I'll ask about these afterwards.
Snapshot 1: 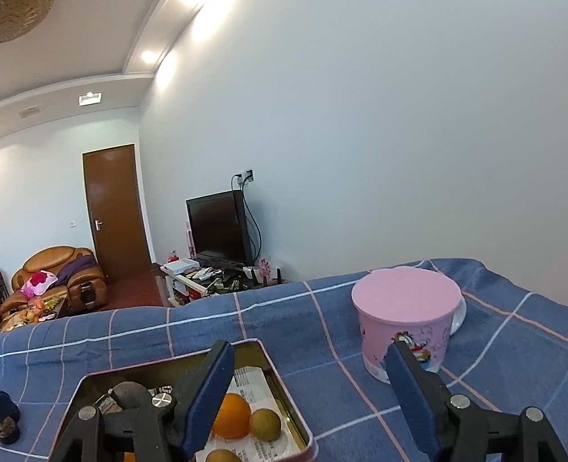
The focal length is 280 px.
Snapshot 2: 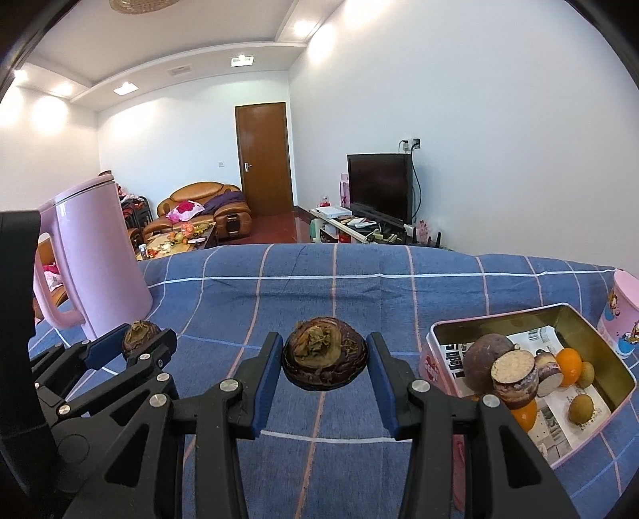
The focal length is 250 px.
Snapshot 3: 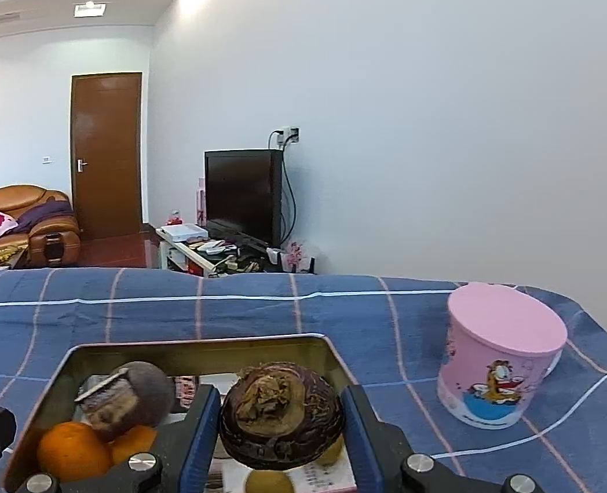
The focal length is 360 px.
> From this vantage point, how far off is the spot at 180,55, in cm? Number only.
284.4
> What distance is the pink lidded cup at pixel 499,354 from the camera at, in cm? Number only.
20.5
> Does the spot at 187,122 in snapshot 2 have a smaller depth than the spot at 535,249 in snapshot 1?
no
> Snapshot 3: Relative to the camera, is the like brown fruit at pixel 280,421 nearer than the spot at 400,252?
yes
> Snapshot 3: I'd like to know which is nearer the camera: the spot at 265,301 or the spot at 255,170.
spot at 265,301
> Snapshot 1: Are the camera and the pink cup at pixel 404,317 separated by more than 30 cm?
no
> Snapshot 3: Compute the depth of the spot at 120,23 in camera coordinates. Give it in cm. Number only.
335.7
